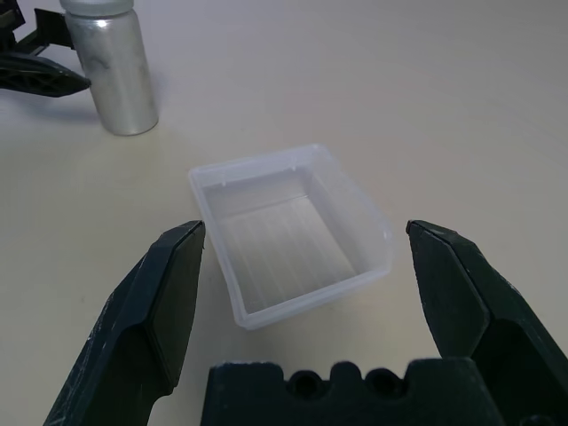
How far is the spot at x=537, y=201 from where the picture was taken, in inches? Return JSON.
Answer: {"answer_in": 12.0}
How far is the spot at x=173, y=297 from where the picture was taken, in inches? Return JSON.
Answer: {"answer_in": 3.6}
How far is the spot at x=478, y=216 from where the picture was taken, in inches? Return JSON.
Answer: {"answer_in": 11.3}
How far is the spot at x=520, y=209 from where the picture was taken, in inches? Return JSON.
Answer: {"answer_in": 11.7}
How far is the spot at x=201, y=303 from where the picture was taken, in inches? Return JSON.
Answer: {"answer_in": 8.7}
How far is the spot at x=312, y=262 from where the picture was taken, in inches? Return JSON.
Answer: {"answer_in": 9.7}
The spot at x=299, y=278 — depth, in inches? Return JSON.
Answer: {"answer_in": 9.3}
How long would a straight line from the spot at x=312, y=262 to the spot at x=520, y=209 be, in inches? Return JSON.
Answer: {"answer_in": 7.6}
